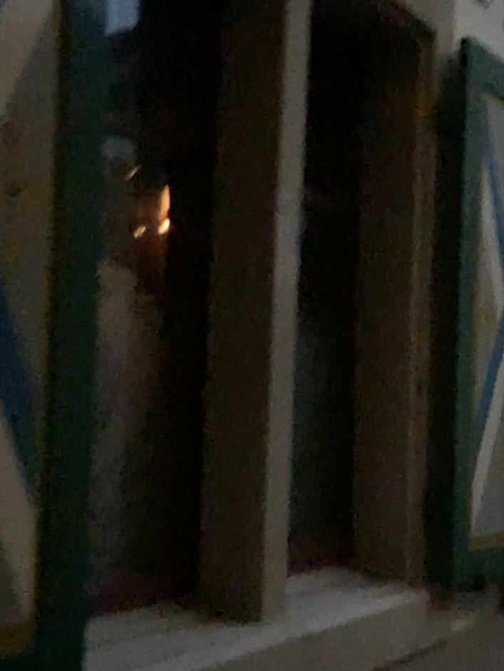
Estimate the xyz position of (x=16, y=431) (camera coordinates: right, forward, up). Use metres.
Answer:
(-0.34, 1.61, -0.14)

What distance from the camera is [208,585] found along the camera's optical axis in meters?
2.46

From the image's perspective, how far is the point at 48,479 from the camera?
5.50 feet

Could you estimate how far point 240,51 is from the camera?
2.55m

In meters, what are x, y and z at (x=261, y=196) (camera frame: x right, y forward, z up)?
(0.02, 2.50, 0.30)

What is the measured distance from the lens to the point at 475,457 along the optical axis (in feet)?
11.0

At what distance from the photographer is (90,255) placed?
176cm

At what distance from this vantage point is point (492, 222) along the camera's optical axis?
11.3 feet

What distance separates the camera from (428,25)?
3.24 m

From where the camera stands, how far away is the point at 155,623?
7.57 feet

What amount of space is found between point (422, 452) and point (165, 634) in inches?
45.1

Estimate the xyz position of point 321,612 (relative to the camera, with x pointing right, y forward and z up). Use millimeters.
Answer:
(162, 2669, -652)

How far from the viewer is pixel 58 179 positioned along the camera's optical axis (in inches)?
66.4
